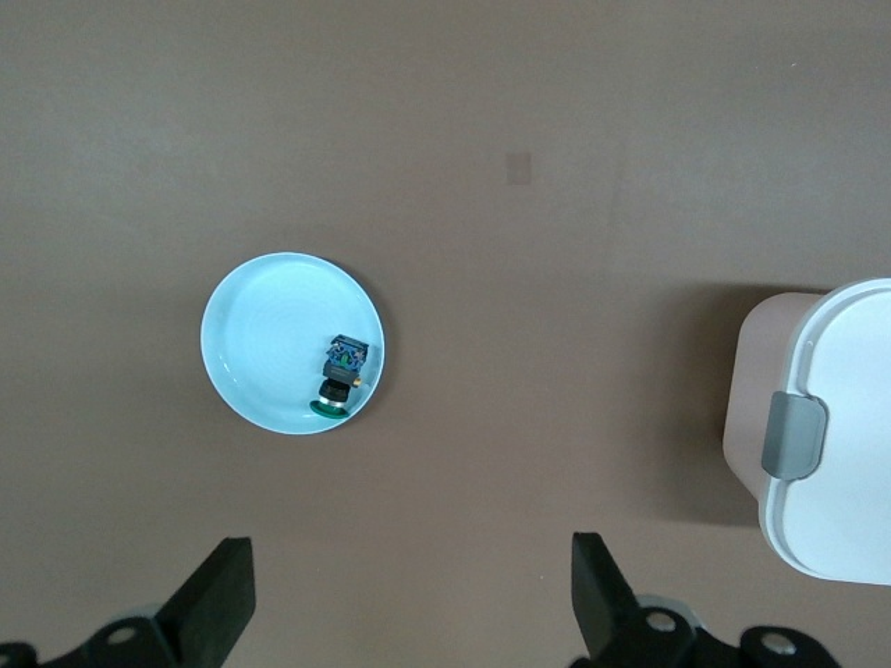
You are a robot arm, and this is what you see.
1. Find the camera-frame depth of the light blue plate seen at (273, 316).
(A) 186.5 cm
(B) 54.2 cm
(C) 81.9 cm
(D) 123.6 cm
(B)
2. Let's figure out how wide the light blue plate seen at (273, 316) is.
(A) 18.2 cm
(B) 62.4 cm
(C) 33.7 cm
(A)
